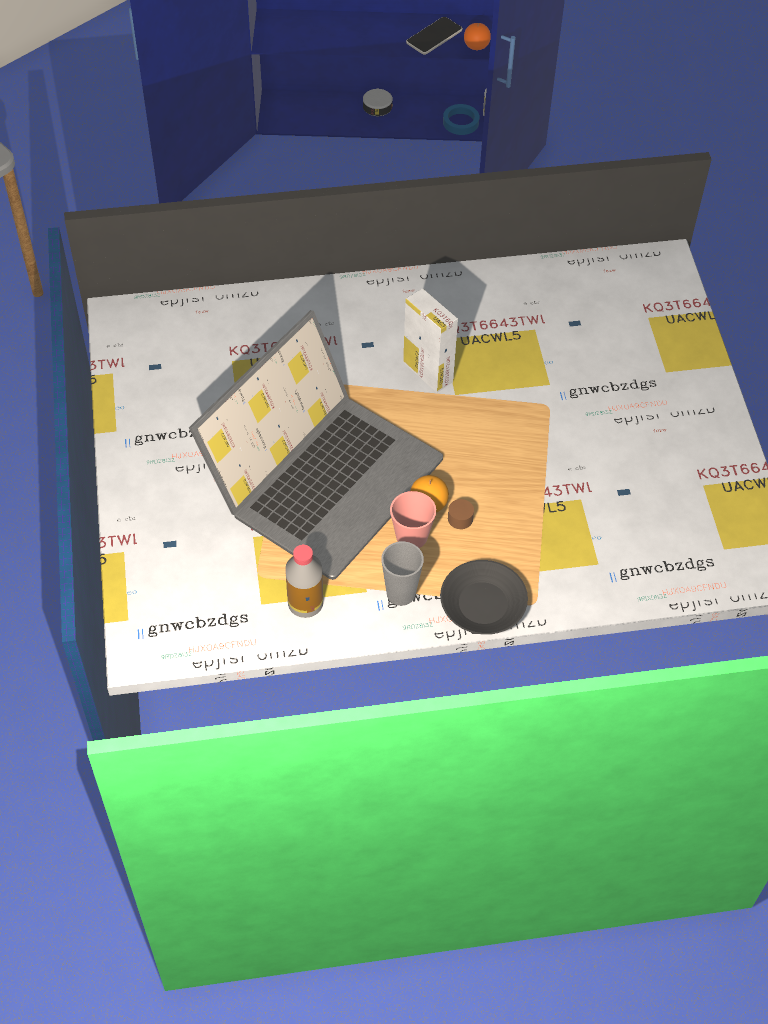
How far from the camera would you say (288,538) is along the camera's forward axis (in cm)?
256.0

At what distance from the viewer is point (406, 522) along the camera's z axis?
2586mm

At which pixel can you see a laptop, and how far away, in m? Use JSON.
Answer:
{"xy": [307, 453], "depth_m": 2.660}

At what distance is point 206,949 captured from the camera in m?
2.82

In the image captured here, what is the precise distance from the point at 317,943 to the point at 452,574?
83.4 cm

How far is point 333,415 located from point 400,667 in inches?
33.96

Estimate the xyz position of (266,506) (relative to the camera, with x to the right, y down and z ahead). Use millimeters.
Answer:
(-198, -9, 2596)

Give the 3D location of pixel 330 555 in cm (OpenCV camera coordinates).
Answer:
(-8.8, 7.2, 254.2)

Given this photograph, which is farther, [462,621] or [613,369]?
[613,369]

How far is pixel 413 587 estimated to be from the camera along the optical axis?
2.46 meters

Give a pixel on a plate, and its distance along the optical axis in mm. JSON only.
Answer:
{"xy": [484, 597], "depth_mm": 2509}

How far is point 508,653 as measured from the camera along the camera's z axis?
11.208 feet

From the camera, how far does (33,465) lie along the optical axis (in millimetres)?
3692

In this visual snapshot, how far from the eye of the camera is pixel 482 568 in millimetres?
2526

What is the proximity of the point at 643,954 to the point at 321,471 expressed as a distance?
3.913 feet

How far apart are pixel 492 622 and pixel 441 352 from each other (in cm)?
49.8

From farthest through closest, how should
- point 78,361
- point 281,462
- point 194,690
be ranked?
point 194,690, point 78,361, point 281,462

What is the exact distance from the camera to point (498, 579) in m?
2.52

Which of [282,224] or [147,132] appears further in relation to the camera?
[147,132]
